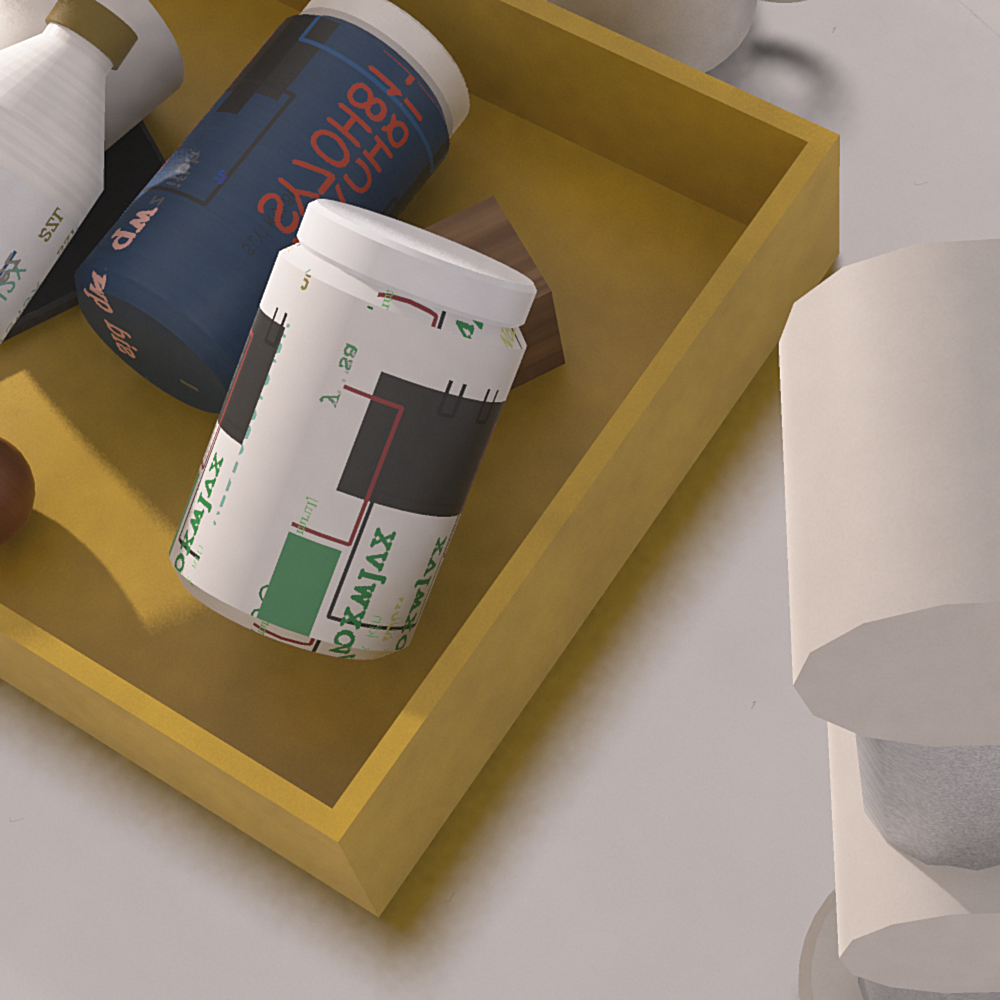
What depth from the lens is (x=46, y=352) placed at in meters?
0.92

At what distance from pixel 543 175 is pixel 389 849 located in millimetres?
284

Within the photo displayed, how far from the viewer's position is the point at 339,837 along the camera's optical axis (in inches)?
29.04

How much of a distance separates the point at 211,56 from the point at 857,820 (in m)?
0.51

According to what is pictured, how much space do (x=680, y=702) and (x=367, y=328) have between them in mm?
177

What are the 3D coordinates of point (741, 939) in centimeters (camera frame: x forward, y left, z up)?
(78.5, -7.8, -14.3)

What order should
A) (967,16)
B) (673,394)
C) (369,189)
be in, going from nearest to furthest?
(673,394)
(369,189)
(967,16)

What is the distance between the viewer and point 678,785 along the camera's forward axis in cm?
81.1

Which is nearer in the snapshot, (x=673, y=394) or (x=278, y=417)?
(x=278, y=417)

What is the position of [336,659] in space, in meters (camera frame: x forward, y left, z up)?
(0.845, 0.057, -0.056)

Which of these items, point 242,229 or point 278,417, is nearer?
point 278,417

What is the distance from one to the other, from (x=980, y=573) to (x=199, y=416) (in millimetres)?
525

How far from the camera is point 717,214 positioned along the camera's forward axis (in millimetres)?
910

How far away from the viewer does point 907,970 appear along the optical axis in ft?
1.97

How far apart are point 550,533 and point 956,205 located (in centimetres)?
23.3

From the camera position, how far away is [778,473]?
861mm

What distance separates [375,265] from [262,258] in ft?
0.34

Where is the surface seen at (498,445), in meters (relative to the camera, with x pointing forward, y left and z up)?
(0.876, 0.001, 0.020)

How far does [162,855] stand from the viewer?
2.698ft

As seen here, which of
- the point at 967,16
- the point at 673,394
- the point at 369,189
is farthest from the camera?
the point at 967,16

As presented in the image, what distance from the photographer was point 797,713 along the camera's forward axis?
2.684 feet

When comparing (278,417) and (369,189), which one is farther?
(369,189)

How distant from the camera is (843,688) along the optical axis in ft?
1.45
